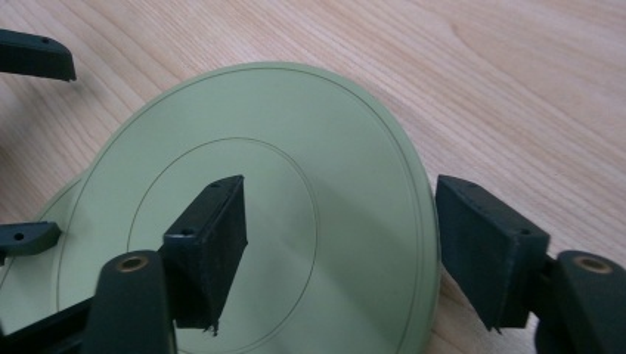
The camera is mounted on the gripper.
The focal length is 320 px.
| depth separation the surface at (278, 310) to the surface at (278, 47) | 5 cm |
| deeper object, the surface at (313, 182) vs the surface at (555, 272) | the surface at (313, 182) |
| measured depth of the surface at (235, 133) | 14 cm |
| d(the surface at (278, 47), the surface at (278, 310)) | 13 cm |
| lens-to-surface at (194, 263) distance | 6 cm |
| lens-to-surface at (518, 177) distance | 12 cm |
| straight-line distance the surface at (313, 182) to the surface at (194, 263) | 7 cm |
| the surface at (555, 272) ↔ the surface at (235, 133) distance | 12 cm |
